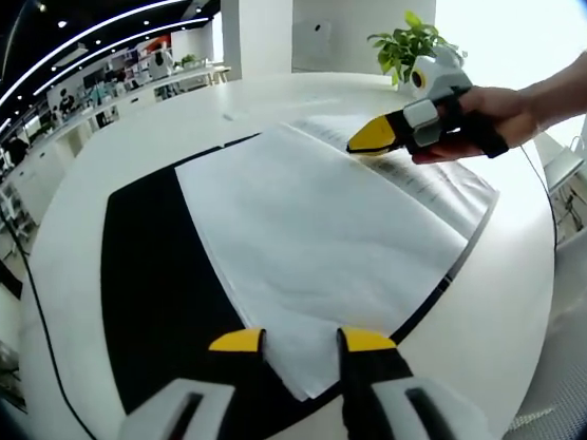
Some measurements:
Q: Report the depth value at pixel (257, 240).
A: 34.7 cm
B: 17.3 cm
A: B: 17.3 cm
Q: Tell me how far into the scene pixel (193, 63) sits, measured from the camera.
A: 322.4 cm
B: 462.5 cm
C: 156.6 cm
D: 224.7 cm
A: A: 322.4 cm
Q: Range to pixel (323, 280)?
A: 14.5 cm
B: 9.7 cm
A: A: 14.5 cm
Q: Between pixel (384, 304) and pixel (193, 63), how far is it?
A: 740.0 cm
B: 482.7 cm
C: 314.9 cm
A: B: 482.7 cm
